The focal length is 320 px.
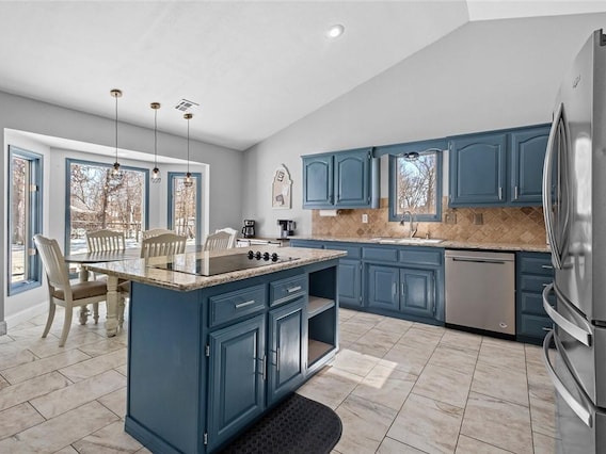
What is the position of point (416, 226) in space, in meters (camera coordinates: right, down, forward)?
(1.51, -0.01, 4.21)

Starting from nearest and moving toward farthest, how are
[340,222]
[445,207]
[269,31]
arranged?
[269,31]
[445,207]
[340,222]

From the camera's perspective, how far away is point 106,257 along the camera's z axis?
3.30 metres

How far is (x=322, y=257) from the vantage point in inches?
92.3

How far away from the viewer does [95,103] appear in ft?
12.4

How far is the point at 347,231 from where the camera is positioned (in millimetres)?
4809

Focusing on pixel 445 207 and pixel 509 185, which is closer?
pixel 509 185

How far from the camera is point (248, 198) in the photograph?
6.09 meters

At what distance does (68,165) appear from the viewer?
14.7 feet

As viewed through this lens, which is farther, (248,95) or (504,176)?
(248,95)

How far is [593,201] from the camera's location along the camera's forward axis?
1035 mm

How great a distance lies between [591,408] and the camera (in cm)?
105

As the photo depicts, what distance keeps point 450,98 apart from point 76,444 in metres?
4.69

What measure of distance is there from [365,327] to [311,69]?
3228 millimetres

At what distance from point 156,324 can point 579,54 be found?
7.11ft

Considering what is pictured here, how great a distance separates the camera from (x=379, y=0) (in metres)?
3.21

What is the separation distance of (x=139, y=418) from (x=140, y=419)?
12 mm

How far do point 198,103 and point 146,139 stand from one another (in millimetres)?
1014

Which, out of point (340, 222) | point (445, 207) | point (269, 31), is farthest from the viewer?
point (340, 222)

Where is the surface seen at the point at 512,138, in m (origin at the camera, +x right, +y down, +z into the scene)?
(2.15, -0.91, 3.24)

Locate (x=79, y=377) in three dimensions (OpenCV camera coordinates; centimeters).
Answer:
(-167, 113, 241)

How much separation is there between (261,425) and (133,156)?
433 cm
